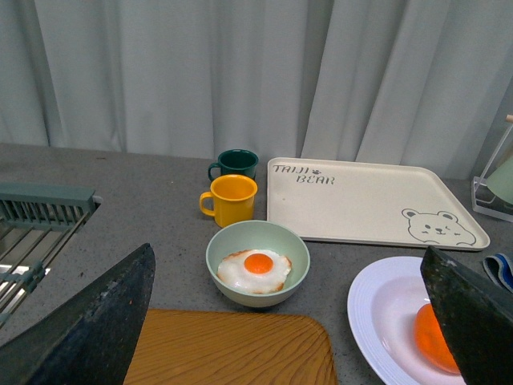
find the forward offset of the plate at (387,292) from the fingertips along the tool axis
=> 22.1 centimeters.
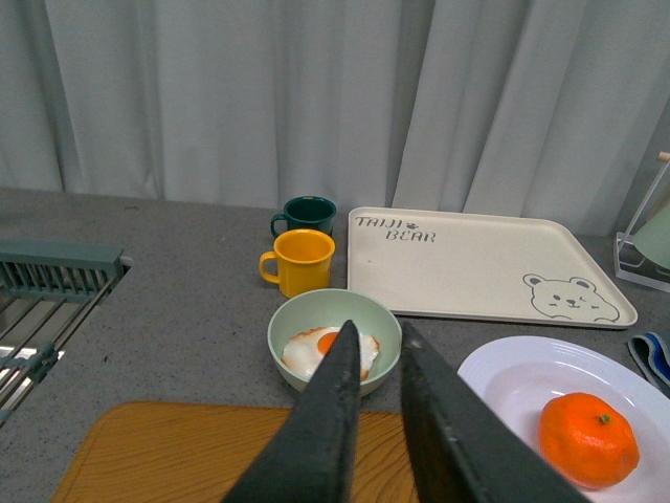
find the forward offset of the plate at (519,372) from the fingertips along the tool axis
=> 23.6 centimeters.
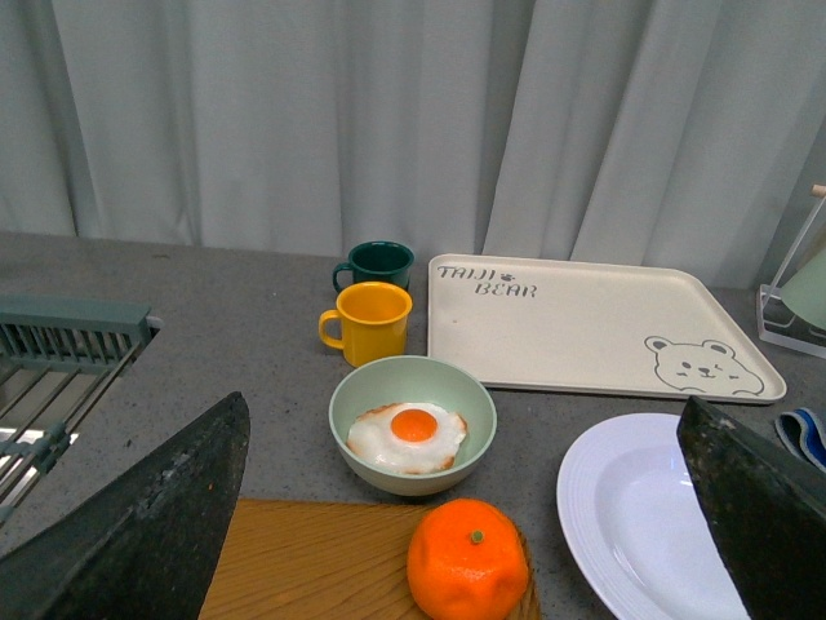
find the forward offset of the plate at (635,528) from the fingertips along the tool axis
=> 17.7 centimeters.
